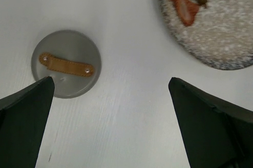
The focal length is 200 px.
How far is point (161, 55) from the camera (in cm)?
35.2
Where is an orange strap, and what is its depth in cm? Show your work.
Pixel: (66, 63)
Opposite edges: (39, 58), (93, 73)
Span in pixels = √((93 - 39)² + (73 - 58)²) = 56 px
Actual span ≈ 8.1 cm
Depth = focal length × actual span / span in pixels = 200 × 8.1 / 56 = 28.9 cm
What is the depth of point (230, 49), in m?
0.372
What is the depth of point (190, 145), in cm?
11.5
